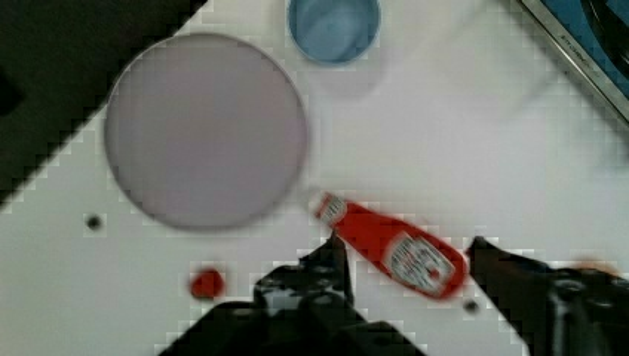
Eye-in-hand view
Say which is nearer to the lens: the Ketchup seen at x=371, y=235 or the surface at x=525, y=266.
It's the surface at x=525, y=266.
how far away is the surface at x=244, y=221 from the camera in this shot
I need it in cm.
56.1cm, roughly.
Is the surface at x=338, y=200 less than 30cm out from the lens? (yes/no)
no
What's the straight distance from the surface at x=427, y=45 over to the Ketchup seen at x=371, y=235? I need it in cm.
I get 24.8cm.
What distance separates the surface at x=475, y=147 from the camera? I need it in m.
About 0.572m.
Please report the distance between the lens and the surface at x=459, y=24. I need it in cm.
57.5cm or so.
